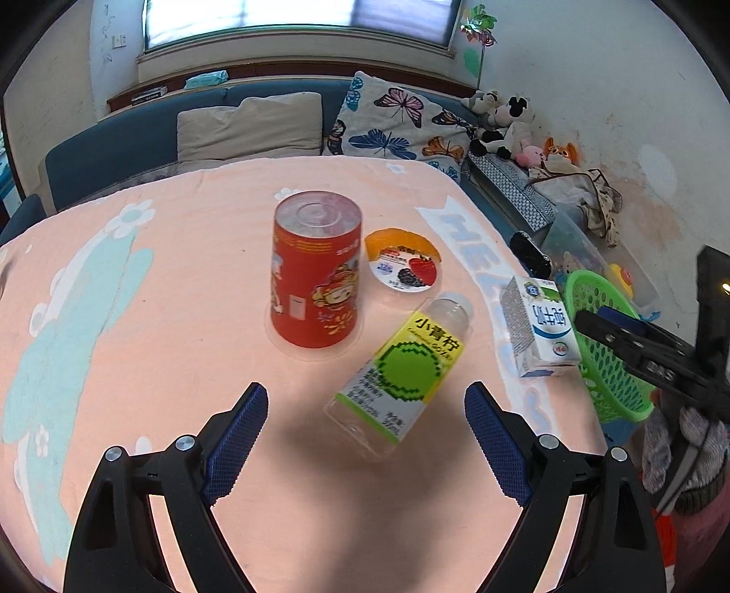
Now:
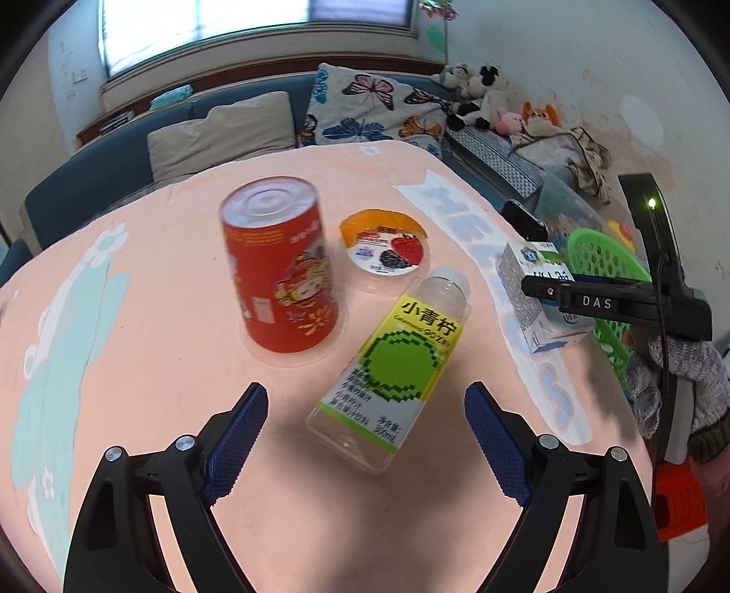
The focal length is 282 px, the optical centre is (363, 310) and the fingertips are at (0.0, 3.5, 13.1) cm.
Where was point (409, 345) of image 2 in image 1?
[418, 355]
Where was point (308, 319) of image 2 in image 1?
[333, 321]
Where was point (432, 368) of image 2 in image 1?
[435, 377]
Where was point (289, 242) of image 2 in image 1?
[334, 254]
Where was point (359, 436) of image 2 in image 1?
[368, 426]
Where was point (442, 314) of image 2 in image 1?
[448, 332]
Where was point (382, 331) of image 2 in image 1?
[396, 340]
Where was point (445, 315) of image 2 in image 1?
[451, 334]
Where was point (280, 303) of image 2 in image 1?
[314, 303]
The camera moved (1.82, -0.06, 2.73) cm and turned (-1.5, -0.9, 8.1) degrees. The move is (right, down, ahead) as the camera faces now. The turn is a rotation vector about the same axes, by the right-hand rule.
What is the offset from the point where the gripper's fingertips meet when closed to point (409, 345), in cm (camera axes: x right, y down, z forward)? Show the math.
In image 1: (418, 355)
Lens distortion: small
Without the rotation = (418, 355) rotated by (1.5, 0.9, -8.1) degrees = (428, 339)
Shift in x = 428 - 409 = 19 px
Pixels from centre = 428 - 363 = 65 px
Depth = (focal length * move right - pixels from centre * move ahead) / shift = (282 * 1.82 - 65 * 2.73) / 19 = (513.24 - 177.45) / 19 = 335.79 / 19 = 17.7 cm
Right of the camera = (x - centre x) * depth / focal length = (409 - 363) * 17.7 / 282 = 2.9 cm
Down from the camera = (y - centre y) * depth / focal length = (345 - 310) * 17.7 / 282 = 2.2 cm
Offset = (right, down, depth) - fingertips = (2.9, 2.2, 17.7) - (0.0, 3.5, 13.1) = (2.9, -1.3, 4.6) cm
Between the fingers? no
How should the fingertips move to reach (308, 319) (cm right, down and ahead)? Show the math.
In image 1: (333, 321)
Lens distortion: small
Without the rotation = (333, 321) rotated by (1.5, 0.9, -8.1) degrees = (339, 317)
Shift in x = 339 - 308 = 31 px
Pixels from centre = 339 - 363 = -24 px
Depth = (focal length * move right - pixels from centre * move ahead) / shift = (282 * 1.82 - (-24) * 2.73) / 31 = (513.24 - (-65.52)) / 31 = 578.76 / 31 = 18.7 cm
Right of the camera = (x - centre x) * depth / focal length = (308 - 363) * 18.7 / 282 = -3.6 cm
Down from the camera = (y - centre y) * depth / focal length = (319 - 310) * 18.7 / 282 = 0.6 cm
Offset = (right, down, depth) - fingertips = (-3.6, 0.6, 18.7) - (0.0, 3.5, 13.1) = (-3.6, -2.9, 5.6) cm
Between the fingers? no
